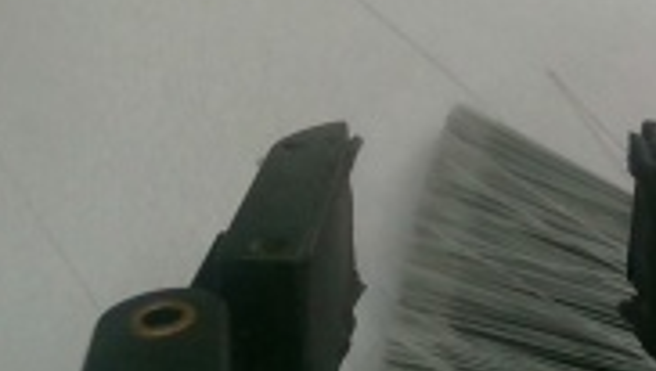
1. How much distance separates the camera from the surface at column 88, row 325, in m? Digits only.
0.163
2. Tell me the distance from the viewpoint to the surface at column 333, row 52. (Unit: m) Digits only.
0.194
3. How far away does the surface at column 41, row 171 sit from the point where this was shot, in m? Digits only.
0.185
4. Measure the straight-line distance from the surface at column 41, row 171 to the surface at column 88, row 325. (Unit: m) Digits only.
0.042
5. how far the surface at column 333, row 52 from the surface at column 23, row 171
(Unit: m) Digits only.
0.076
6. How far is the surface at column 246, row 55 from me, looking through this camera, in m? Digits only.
0.196
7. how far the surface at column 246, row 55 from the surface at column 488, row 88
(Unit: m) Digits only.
0.060
